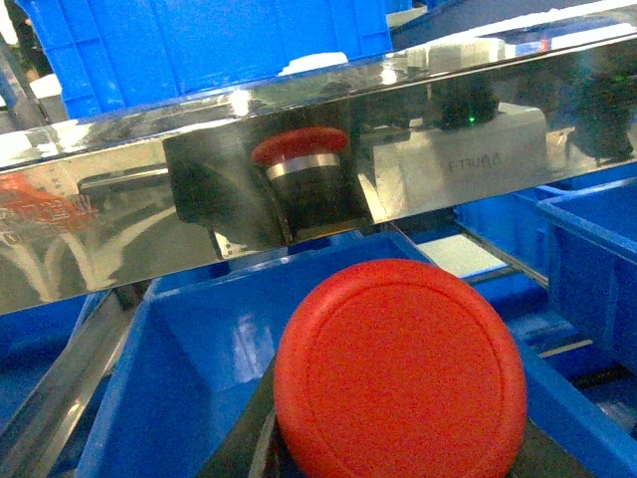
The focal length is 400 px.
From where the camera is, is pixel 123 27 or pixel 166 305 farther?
pixel 166 305

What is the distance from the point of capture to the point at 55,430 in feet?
1.927

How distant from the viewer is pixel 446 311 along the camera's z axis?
0.215 ft

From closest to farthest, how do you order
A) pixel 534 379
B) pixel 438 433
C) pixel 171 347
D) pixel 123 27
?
pixel 438 433 < pixel 534 379 < pixel 123 27 < pixel 171 347

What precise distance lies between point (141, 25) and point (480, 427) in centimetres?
51.7

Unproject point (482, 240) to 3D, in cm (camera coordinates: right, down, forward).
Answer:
(35.0, -1.7, 89.4)

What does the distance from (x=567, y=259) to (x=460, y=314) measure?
0.577 metres

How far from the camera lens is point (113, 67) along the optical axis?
0.442 meters

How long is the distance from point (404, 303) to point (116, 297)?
0.963 metres

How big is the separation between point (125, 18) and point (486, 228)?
0.746m

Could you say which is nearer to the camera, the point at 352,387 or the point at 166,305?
the point at 352,387

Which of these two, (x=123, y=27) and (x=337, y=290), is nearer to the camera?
(x=337, y=290)

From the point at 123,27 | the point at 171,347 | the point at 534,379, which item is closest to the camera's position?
the point at 534,379

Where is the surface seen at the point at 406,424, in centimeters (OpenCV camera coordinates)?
(1.2, 2.7, 6.1)

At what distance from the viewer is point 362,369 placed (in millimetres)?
63

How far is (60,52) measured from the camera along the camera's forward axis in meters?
0.405

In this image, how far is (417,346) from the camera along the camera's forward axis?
6.4 centimetres

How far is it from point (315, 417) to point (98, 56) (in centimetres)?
50.0

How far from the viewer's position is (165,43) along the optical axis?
45.1cm

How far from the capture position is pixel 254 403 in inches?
2.62

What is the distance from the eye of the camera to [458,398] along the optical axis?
2.45 inches

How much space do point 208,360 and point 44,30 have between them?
42.6 cm

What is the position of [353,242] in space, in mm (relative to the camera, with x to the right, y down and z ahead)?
(40, -8, 570)
